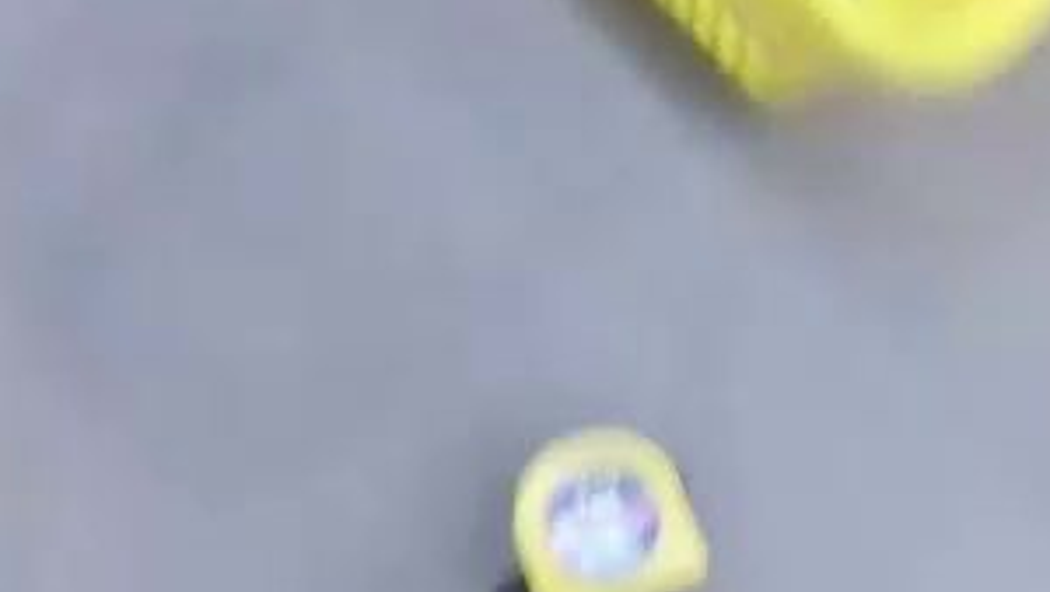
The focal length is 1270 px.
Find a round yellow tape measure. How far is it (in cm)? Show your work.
Position in the image: (607, 530)
Endpoints: (512, 525), (698, 525)
Size in pixels = 698 − 512 = 186 px
Physical size ≈ 6.2 cm
Distance = focal length × physical size / size in pixels = 1270 × 6.2 / 186 = 42.3 cm
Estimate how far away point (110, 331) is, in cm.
44.9
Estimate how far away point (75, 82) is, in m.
0.45
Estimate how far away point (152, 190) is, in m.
0.45
